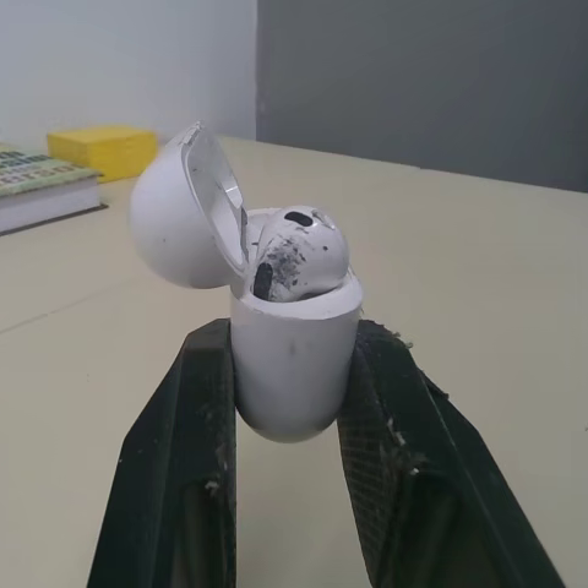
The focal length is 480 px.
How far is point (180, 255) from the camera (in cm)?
6.9
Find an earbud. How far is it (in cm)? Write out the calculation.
Position in the image: (301, 262)
Edge pixels: (257, 248), (348, 263)
Span in the image = √((348 − 257)² + (263 − 248)²) = 92 px
Real span ≈ 1.4 cm
Depth = focal length × real span / span in the image = 480 × 1.4 / 92 = 7.3 cm
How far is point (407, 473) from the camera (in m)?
0.06
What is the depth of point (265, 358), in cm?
7.3
